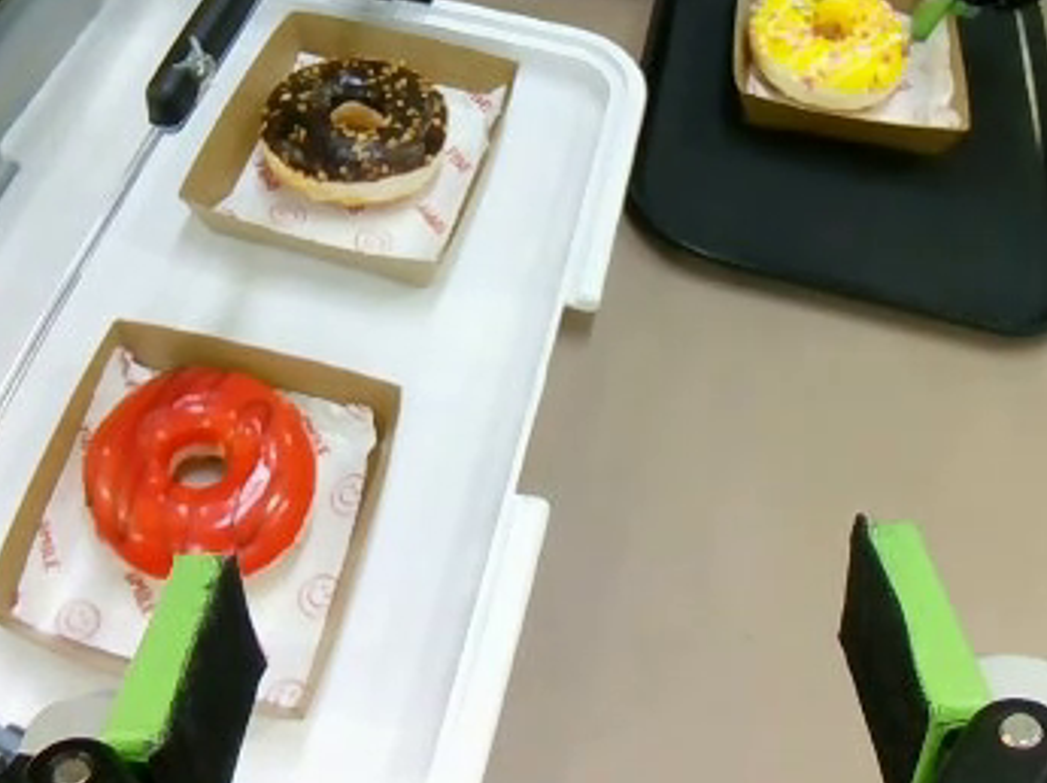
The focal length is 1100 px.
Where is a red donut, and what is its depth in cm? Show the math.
Pixel: (183, 414)
Edge pixels: (86, 473), (314, 473)
Span in the image = 314 - 86 = 228 px
True span: about 9.1 cm
Distance = focal length * true span / span in the image = 1100 * 9.1 / 228 = 43.9 cm
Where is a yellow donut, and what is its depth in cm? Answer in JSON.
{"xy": [833, 47], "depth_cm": 59.6}
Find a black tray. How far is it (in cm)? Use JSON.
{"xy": [966, 238], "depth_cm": 56.2}
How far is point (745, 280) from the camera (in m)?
0.532
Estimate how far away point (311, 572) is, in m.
0.416
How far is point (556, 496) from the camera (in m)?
0.456
